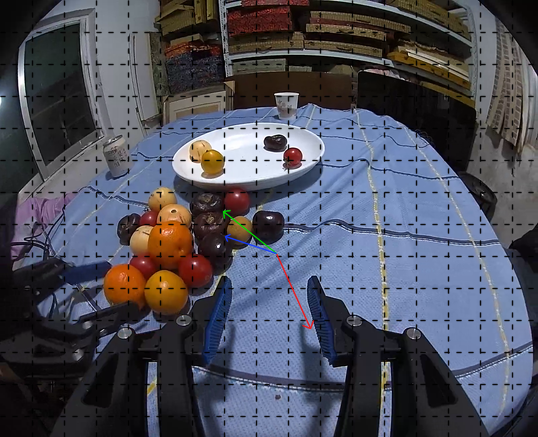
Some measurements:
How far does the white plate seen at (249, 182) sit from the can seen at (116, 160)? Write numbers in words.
three hundred sixty-one millimetres
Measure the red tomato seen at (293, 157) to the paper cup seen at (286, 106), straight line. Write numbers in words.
three hundred forty-five millimetres
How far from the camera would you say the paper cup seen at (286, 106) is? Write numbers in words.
five hundred thirty-three millimetres
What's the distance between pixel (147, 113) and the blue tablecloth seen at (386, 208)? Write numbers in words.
one thousand eight hundred twenty-four millimetres
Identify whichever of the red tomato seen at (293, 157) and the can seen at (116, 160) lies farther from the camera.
the can
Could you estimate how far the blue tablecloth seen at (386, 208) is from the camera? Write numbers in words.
two hundred forty-three millimetres
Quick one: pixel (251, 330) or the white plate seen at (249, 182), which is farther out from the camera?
the white plate seen at (249, 182)
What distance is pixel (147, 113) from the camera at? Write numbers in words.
one thousand two hundred ninety-one millimetres
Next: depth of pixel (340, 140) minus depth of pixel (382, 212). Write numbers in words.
one hundred ninety-four millimetres
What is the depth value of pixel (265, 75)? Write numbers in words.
one thousand one hundred sixty-one millimetres
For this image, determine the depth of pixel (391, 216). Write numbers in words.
two hundred thirty-two millimetres
